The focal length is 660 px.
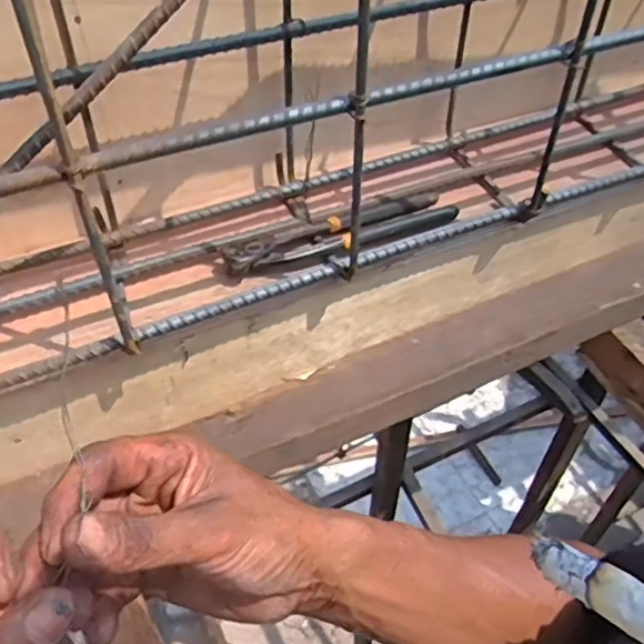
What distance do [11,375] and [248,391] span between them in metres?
0.230

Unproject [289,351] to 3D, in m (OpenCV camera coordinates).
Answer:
(-0.031, 0.028, 0.624)

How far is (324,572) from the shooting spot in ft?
1.050

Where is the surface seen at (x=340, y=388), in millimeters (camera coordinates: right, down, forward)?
(18, 64, 640)

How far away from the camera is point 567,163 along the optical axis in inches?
27.14

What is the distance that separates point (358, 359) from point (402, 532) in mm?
312

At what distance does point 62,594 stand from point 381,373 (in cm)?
44.3

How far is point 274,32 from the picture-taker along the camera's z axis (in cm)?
52.1

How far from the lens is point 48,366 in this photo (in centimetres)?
47.6

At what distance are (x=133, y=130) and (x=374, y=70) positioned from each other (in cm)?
23.2

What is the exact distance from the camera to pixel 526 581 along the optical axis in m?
0.390

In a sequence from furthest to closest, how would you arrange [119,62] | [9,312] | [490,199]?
[490,199] > [9,312] > [119,62]

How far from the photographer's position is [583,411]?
5.953ft

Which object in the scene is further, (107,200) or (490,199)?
(490,199)

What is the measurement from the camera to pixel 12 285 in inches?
22.08

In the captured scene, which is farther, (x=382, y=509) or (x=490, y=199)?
(x=382, y=509)

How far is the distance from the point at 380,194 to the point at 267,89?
140 mm

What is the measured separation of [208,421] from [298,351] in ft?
0.344

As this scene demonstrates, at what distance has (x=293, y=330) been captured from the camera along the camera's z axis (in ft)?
1.973

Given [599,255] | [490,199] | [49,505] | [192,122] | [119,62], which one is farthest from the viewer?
[599,255]

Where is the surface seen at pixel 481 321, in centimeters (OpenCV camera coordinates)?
(16.9, -0.1, 70.7)

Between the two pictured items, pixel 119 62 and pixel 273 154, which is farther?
pixel 273 154

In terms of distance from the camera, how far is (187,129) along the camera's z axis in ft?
1.889
